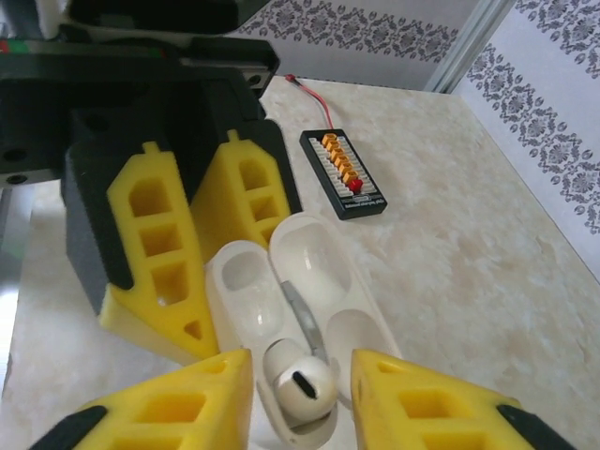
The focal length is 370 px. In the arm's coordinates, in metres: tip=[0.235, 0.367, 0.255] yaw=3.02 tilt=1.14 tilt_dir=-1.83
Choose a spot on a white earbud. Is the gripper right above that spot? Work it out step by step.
White earbud: pixel (303, 382)
Where the gripper would land: (302, 368)
Gap right in the image ≈ 0.000 m
Gap up in the image ≈ -0.004 m
Image right, in the arm's axes = (cos(yaw), sin(yaw)) = (cos(3.02), sin(3.02)) = (-0.993, 0.121)
Image up, in the arm's axes = (-sin(yaw), cos(yaw)) = (-0.121, -0.993)
Move = gap right * image right + gap up * image up = 0.000 * (-0.993, 0.121) + (-0.004) * (-0.121, -0.993) = (0.000, 0.004) m
Target = tip + move = (0.235, 0.367) + (0.000, 0.004) = (0.235, 0.371) m
Length of the move = sqrt(0.000^2 + 0.004^2) = 0.004 m
Lined up (within 0.02 m)? 0.004 < 0.02, so yes
